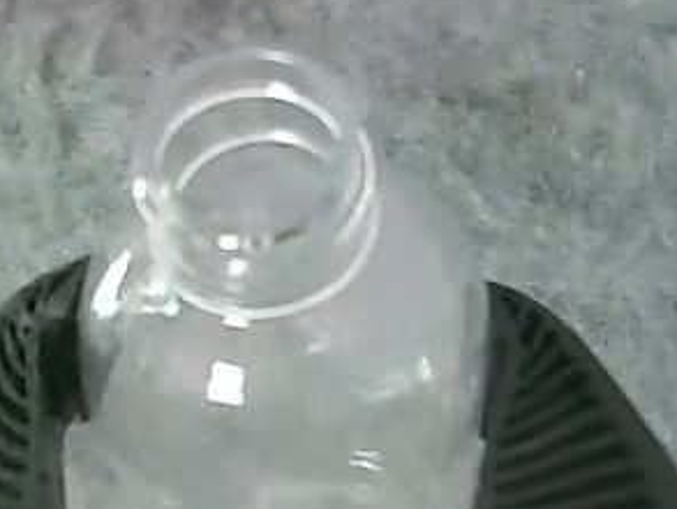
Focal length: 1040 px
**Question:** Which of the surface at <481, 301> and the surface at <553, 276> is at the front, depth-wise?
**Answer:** the surface at <481, 301>

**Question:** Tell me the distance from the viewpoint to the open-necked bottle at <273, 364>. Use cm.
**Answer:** about 12.0 cm

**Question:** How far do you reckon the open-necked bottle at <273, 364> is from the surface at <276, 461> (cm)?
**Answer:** about 1.4 cm

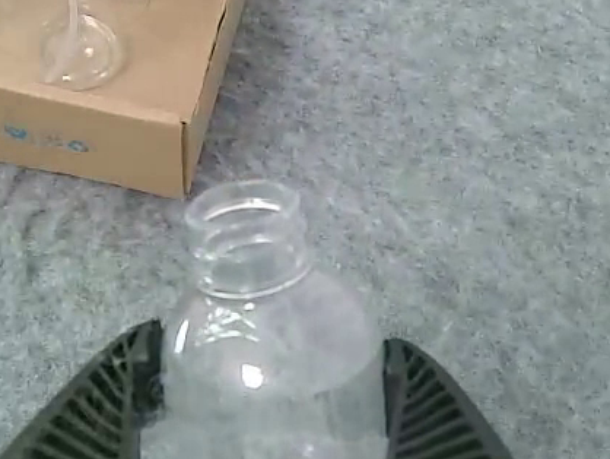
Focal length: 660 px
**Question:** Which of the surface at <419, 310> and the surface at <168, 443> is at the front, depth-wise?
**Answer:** the surface at <168, 443>

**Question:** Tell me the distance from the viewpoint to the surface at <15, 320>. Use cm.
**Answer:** about 23.2 cm

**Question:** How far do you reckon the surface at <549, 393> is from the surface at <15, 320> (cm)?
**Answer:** about 19.8 cm

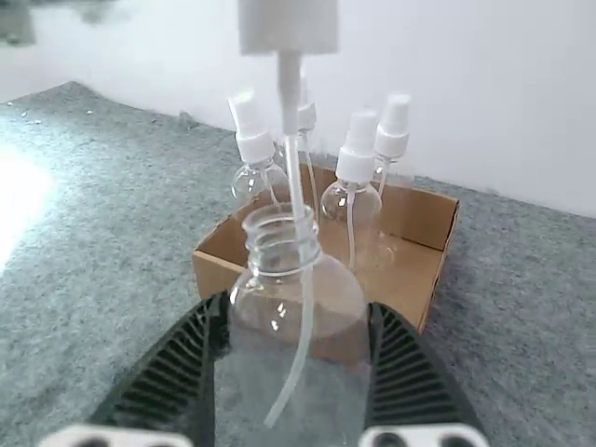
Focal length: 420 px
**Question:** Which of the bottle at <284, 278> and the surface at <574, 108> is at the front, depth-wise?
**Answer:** the bottle at <284, 278>

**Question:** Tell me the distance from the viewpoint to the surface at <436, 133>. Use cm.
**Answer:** about 48.1 cm

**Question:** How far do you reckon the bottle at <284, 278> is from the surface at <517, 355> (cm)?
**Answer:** about 25.5 cm

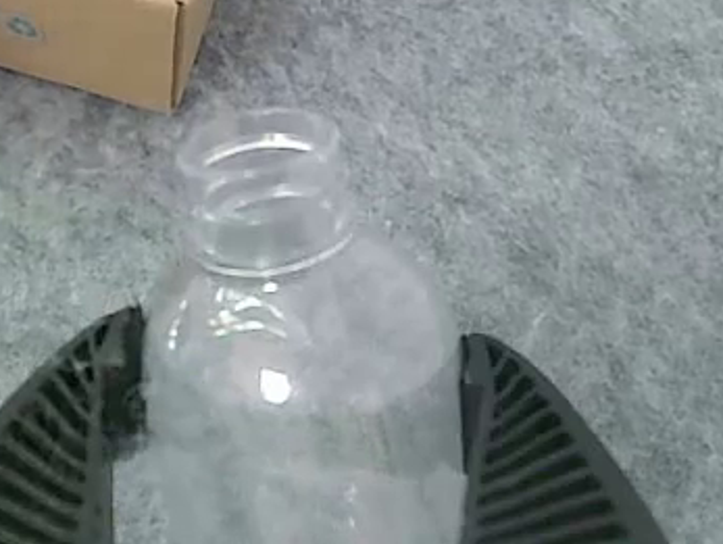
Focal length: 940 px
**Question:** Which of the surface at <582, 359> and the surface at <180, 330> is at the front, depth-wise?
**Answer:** the surface at <180, 330>

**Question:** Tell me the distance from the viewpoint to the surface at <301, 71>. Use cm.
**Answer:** about 26.9 cm

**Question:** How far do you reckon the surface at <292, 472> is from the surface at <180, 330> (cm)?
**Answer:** about 2.5 cm

